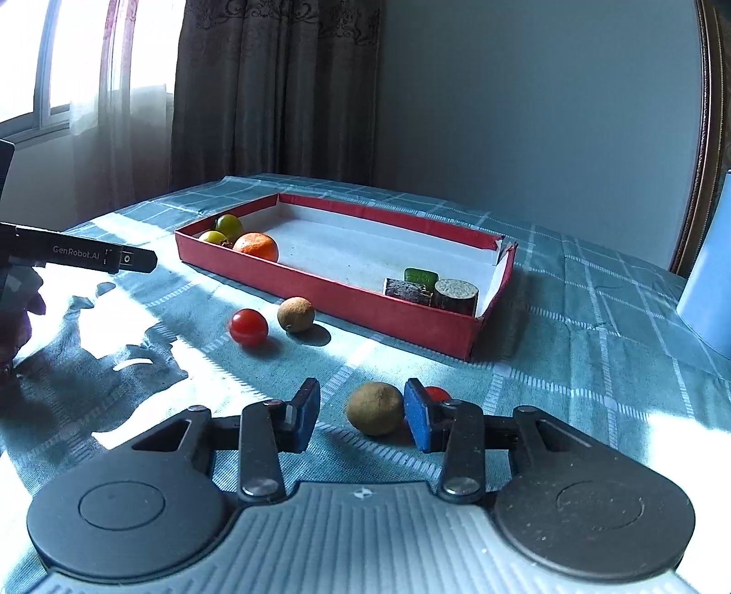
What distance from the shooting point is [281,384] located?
7.72 inches

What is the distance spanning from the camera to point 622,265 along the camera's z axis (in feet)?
1.464

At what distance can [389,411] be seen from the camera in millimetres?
157

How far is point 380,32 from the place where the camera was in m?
1.085

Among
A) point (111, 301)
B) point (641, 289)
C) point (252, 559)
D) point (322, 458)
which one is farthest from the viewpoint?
point (641, 289)

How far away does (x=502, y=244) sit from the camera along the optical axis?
0.355 meters

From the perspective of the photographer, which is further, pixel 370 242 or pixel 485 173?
pixel 485 173

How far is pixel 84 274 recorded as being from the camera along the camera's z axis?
0.949ft

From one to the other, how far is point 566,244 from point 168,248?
0.590 meters

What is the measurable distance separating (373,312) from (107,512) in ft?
0.690

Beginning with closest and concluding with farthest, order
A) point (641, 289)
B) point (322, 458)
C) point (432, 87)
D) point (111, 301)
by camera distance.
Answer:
point (322, 458)
point (111, 301)
point (641, 289)
point (432, 87)

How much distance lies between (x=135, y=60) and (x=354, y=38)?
2.731 feet

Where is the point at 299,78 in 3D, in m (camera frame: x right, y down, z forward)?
(-0.210, -0.747, 0.937)

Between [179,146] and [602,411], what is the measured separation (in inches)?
42.18

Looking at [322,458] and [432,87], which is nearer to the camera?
[322,458]

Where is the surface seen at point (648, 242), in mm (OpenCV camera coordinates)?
(868, -189, 756)

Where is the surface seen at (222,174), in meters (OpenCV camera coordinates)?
(-0.441, -0.411, 0.957)

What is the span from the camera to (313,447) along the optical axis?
156mm

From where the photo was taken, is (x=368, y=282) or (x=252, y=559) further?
(x=368, y=282)

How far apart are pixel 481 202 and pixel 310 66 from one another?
76.9cm

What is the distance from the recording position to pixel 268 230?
0.412m

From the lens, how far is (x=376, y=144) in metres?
1.330

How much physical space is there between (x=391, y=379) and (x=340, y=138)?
123.2cm
